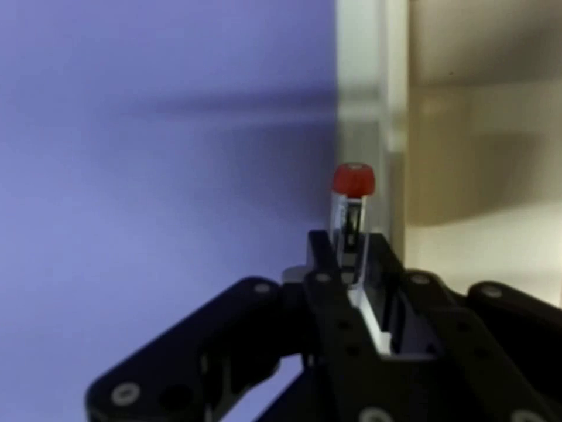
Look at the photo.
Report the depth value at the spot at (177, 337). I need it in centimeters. The camera is 9.8 cm from the spot at (177, 337).
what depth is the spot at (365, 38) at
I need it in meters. The spot at (365, 38) sits about 0.172 m away.
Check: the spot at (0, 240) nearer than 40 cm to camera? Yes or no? yes
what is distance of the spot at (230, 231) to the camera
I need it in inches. I'd say 7.7 in.
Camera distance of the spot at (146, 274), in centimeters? 20.1 cm from the camera.
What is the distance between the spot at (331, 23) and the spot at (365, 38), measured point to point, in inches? It comes to 0.6 in.
